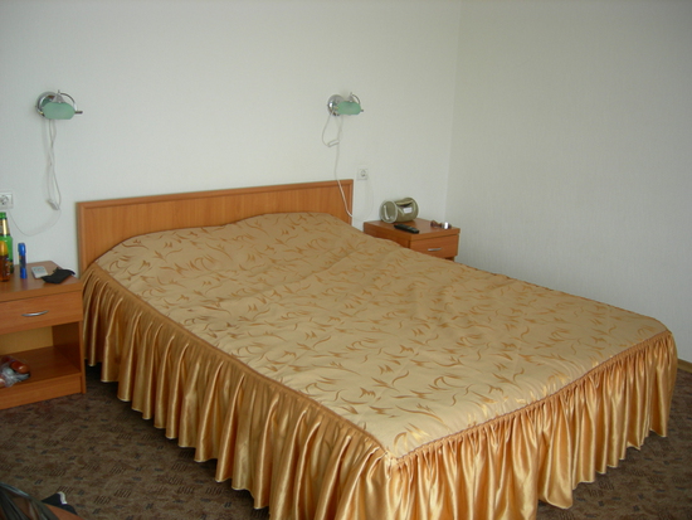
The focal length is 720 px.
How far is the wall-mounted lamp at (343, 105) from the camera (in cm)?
420.7
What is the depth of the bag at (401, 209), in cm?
457.2
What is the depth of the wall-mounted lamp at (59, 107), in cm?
324.7
